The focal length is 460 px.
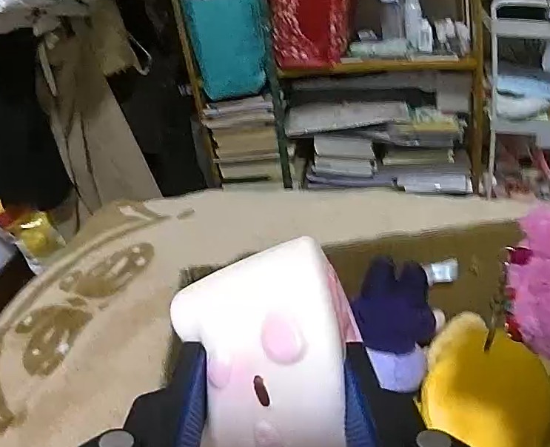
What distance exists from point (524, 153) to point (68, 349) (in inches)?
48.60

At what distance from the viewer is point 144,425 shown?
0.09 meters

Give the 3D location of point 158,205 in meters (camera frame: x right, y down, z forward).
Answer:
(-0.155, -0.025, 0.598)

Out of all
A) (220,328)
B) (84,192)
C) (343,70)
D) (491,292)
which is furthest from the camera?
(84,192)

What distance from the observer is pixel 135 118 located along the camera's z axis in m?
1.12

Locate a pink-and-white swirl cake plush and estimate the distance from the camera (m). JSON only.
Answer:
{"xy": [271, 371], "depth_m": 0.106}

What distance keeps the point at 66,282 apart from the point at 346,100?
84.1 centimetres

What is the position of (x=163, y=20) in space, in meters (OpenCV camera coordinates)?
(-0.298, -0.550, 1.123)

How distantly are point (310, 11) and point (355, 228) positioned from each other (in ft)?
2.22

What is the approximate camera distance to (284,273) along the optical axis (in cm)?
11.7

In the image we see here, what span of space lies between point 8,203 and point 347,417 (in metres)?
1.13

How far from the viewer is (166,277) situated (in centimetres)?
43.7

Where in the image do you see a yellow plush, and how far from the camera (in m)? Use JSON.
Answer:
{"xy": [485, 398], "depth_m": 0.217}

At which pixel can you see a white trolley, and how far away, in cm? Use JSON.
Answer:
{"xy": [529, 81], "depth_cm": 93.6}

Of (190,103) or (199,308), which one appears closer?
(199,308)

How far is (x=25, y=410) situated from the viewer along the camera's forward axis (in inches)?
11.85

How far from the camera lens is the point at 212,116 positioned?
1.08m

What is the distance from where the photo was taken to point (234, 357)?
112 millimetres

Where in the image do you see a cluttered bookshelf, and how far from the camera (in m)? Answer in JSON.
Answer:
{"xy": [351, 51], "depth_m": 1.025}

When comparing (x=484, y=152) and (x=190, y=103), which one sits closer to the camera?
(x=484, y=152)

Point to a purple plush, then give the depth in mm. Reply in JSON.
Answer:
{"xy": [393, 326], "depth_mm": 232}

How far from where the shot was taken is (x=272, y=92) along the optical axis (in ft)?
3.14
